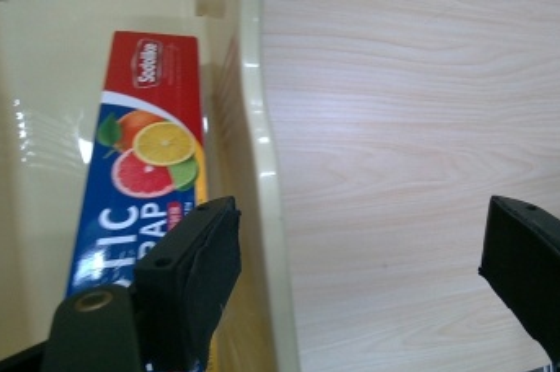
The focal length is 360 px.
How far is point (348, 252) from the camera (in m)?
0.333
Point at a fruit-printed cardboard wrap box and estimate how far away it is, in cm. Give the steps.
Location: (147, 178)
Endpoints: (92, 159), (204, 179)
Size in pixels = √((204 − 92)² + (179 − 159)²) = 114 px
Real size ≈ 5.3 cm
Depth = focal length × real size ÷ size in pixels = 360 × 5.3 ÷ 114 = 16.7 cm
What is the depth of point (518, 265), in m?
0.083
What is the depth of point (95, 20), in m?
0.263
